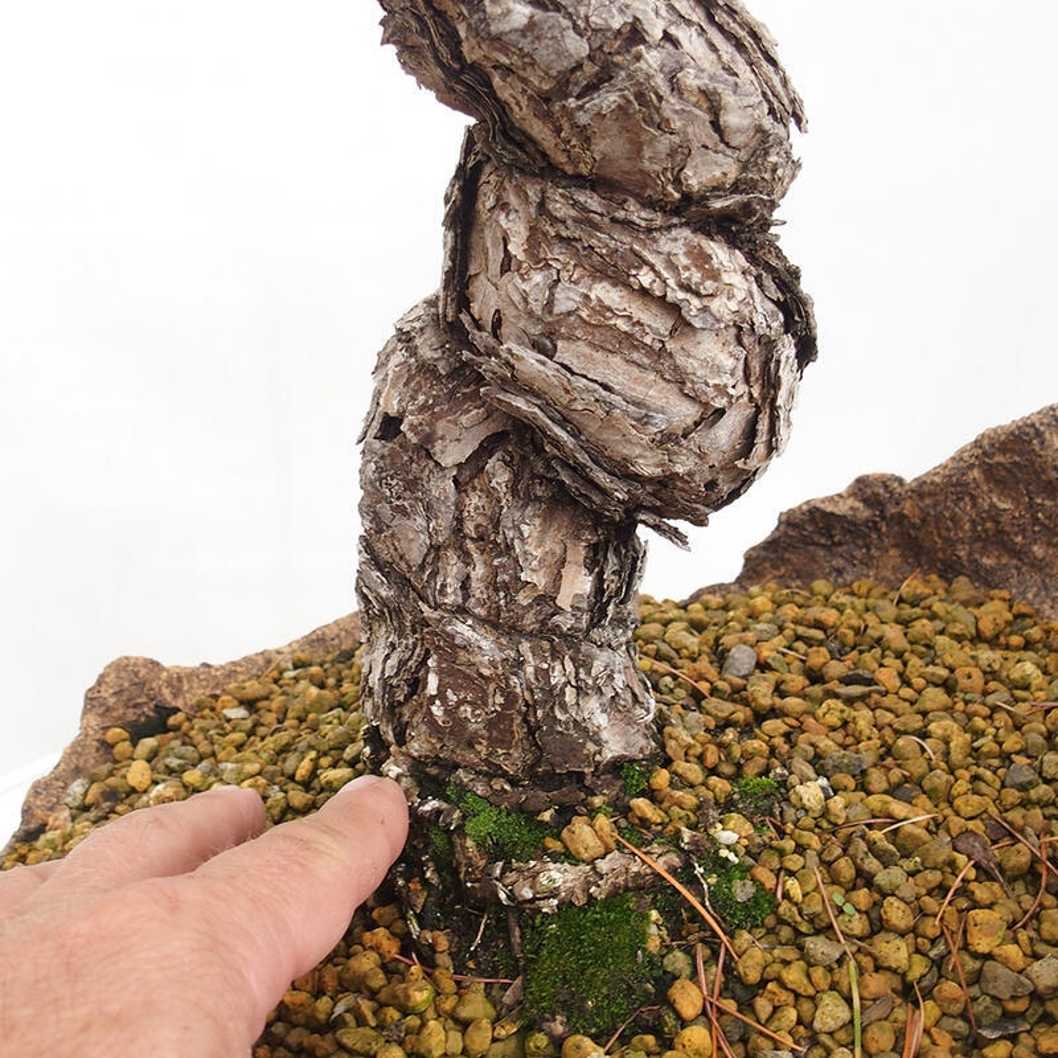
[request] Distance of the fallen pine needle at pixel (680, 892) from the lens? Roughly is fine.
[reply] about 37 cm
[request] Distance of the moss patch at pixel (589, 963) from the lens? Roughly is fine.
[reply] about 36 cm
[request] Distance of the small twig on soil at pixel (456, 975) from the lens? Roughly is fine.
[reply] about 36 cm
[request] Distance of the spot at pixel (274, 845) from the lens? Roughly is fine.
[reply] about 33 cm
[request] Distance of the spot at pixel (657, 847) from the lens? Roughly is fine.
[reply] about 37 cm
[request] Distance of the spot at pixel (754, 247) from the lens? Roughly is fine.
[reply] about 34 cm
